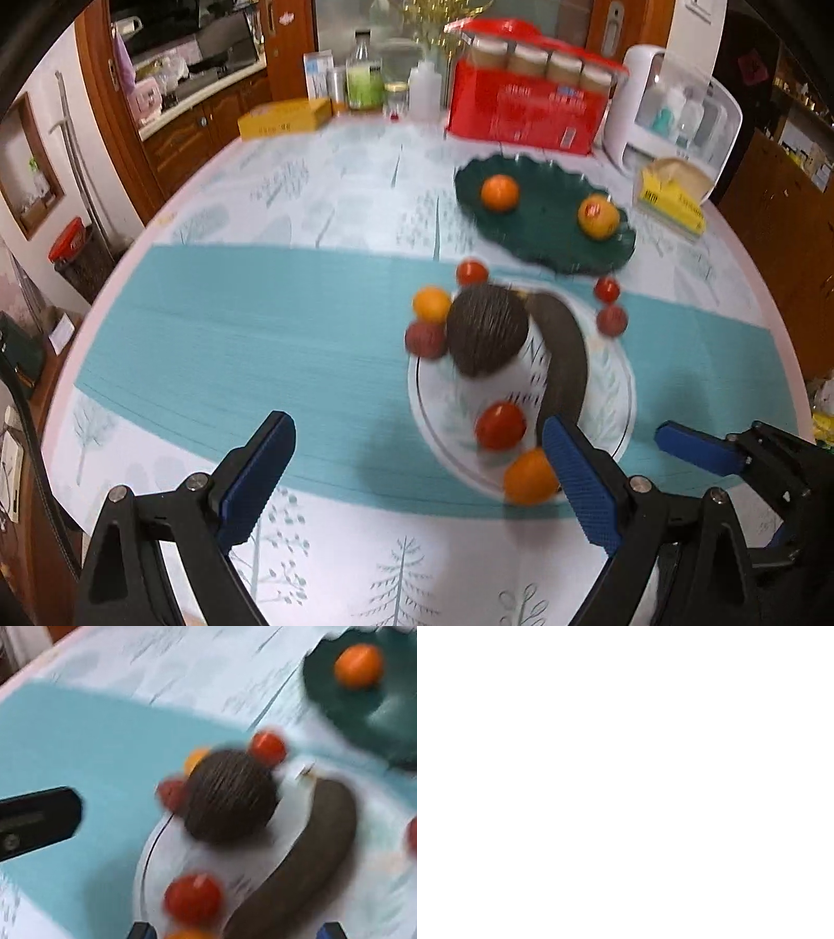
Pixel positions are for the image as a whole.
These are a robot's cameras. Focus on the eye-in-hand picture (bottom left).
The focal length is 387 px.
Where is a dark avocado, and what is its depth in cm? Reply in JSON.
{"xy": [228, 800], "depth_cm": 23.1}
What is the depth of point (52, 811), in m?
0.12
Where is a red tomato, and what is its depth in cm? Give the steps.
Location: (194, 898)
Endpoints: (163, 902), (224, 902)
Size in pixels = 224 - 163 = 61 px
Actual size ~ 3.7 cm
Depth = focal length * actual size / size in pixels = 387 * 3.7 / 61 = 23.5 cm
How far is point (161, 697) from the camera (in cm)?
39.5
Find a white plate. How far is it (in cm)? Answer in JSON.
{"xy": [399, 920], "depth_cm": 21.7}
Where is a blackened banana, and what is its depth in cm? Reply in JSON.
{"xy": [292, 864], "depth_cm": 22.0}
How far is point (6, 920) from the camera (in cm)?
26.0
